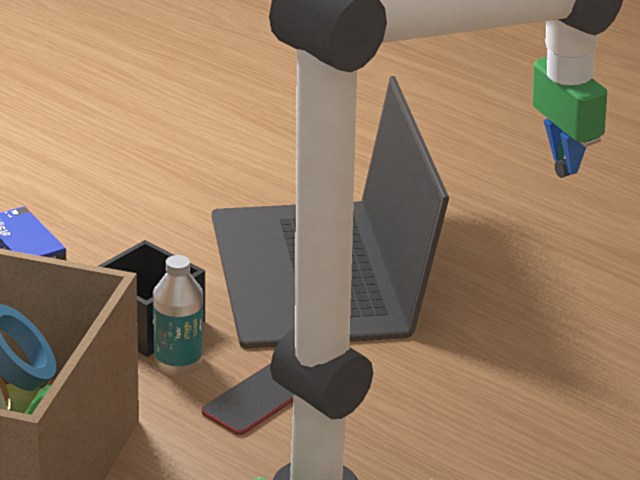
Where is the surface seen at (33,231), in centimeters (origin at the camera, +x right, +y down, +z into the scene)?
(-39.8, -1.2, 241.0)

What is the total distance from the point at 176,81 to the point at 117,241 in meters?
0.520

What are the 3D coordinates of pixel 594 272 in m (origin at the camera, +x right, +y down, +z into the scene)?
(0.396, 0.047, 2.506)

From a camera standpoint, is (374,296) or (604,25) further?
(374,296)

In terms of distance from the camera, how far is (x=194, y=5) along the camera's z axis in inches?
127.23

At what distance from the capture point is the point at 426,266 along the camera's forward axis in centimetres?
228.7

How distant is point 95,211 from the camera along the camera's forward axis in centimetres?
259.4

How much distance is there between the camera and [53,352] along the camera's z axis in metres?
2.137

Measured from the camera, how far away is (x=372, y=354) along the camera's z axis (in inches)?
91.03

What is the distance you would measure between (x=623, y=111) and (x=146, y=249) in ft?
3.176

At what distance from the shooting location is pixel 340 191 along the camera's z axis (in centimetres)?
178.2

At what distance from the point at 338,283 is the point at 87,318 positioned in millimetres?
394

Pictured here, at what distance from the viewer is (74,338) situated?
6.945 feet

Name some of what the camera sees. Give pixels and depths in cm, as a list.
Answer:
- laptop (379, 243): 251.4 cm
- phone (248, 403): 219.7 cm

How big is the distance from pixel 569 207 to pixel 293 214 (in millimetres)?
428

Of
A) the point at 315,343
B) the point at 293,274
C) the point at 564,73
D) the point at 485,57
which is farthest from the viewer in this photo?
the point at 485,57

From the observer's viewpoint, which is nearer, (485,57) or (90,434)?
(90,434)

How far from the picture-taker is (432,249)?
2.275 metres
